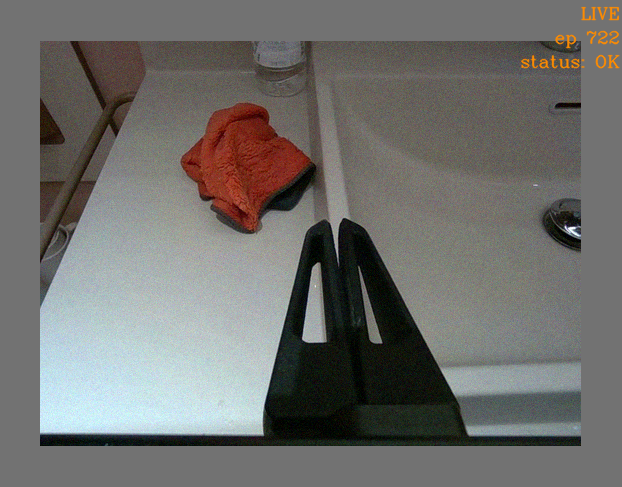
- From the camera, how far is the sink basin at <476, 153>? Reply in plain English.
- The depth is 459 millimetres.
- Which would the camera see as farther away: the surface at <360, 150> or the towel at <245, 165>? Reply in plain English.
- The surface at <360, 150>, I'd say.
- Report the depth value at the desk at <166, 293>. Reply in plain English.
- 291 millimetres.
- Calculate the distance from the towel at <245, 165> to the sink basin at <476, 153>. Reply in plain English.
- Roughly 298 millimetres.
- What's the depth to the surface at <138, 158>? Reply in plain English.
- Roughly 393 millimetres.
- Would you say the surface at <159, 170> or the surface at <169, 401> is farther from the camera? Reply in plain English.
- The surface at <159, 170>.
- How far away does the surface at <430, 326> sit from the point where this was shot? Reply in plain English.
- I'd estimate 328 millimetres.
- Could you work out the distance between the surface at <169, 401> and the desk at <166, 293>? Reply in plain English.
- I'd say 85 millimetres.
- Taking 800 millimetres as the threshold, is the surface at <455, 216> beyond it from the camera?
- No.
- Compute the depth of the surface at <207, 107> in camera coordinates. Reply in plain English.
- Maybe 462 millimetres.
